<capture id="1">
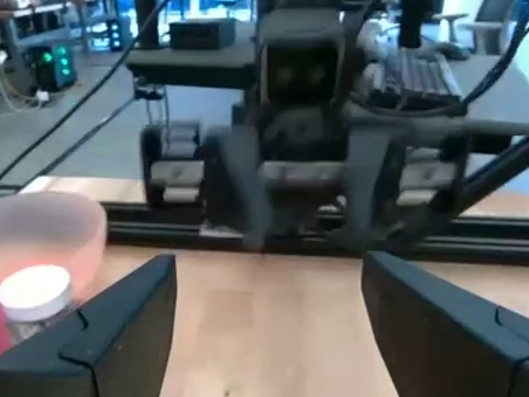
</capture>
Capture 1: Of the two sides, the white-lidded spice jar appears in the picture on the left.
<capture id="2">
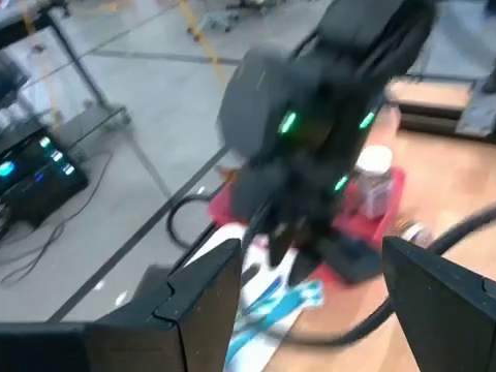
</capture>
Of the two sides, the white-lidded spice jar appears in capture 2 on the right.
